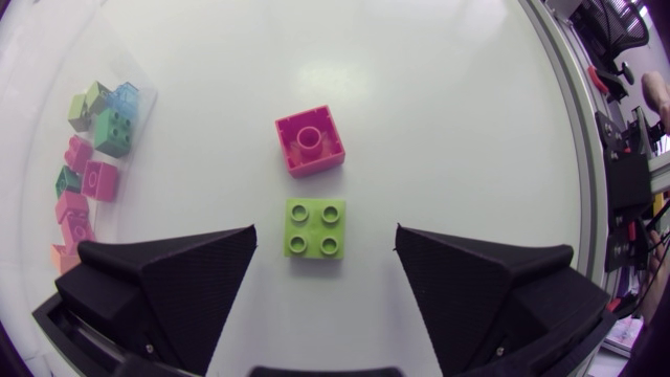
- Nearer to camera: the spot at pixel (322,227), or the spot at pixel (169,79)?
- the spot at pixel (322,227)
- Nearer to camera: the spot at pixel (433,301), or the lime green duplo brick seen at (315,227)?
- the spot at pixel (433,301)
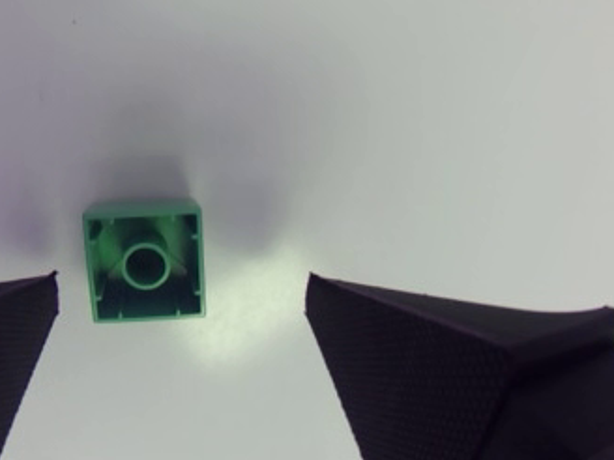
- Nearer to camera: the white table seen at (448,86), or the spot at pixel (25,51)?
- the spot at pixel (25,51)
- Nearer to camera: the spot at pixel (285,244), or the spot at pixel (184,277)?
- the spot at pixel (184,277)
